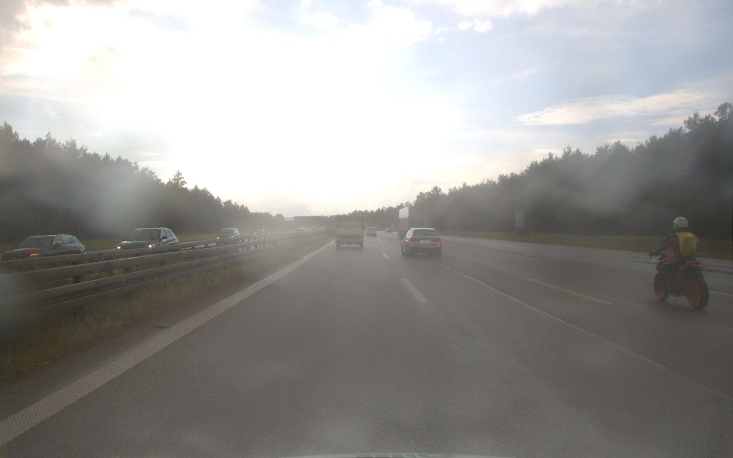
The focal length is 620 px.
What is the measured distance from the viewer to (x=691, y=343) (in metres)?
8.18

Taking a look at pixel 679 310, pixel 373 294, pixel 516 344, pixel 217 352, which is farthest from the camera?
pixel 373 294

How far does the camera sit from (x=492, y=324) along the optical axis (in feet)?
31.7

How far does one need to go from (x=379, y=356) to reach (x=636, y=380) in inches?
109

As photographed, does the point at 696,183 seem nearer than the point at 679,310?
No

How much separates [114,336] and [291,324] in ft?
8.19

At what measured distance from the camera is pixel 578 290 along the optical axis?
1498 centimetres

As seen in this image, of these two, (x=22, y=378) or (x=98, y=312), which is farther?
(x=98, y=312)

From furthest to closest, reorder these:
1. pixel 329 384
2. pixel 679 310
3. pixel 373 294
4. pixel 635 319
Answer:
1. pixel 373 294
2. pixel 679 310
3. pixel 635 319
4. pixel 329 384

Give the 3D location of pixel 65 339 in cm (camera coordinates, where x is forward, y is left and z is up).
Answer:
(740, 368, -131)

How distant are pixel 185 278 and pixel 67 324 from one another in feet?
22.5

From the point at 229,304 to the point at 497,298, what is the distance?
5.57m

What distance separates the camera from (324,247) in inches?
1684

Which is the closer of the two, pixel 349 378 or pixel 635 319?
pixel 349 378

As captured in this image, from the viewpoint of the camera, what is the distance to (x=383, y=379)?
20.8 ft

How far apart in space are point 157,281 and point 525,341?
21.3 ft

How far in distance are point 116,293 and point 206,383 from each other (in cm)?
439

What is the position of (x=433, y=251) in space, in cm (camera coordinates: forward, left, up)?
(3007, -299, -123)

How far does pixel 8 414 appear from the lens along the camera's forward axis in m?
4.84

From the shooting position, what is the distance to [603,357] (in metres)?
7.23

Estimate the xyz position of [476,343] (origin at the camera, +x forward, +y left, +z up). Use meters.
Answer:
(7.89, -1.33, -1.44)

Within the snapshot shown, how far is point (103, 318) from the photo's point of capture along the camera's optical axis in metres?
9.11

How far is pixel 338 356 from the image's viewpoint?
283 inches
